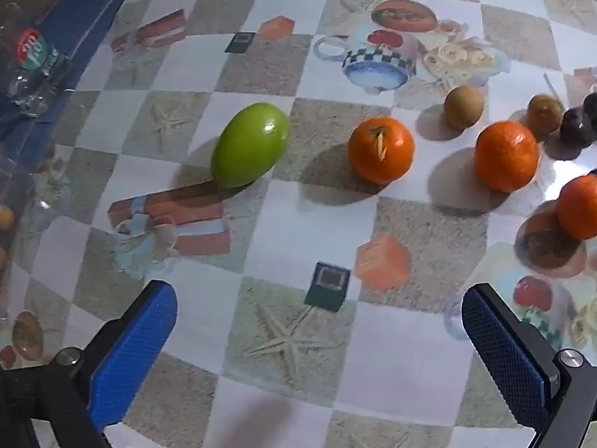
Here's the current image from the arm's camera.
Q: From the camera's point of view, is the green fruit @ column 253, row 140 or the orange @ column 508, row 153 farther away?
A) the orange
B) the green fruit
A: B
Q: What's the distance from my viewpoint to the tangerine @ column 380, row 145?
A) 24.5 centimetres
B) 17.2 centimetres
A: B
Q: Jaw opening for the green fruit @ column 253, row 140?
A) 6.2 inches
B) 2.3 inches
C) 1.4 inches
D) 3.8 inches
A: C
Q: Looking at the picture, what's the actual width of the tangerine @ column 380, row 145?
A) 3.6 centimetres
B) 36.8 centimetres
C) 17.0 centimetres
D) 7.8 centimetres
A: A
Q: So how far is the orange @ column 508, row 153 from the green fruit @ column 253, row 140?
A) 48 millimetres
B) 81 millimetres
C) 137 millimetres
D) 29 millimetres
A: C
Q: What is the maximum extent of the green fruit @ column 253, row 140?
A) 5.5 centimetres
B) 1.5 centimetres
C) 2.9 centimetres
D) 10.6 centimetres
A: A
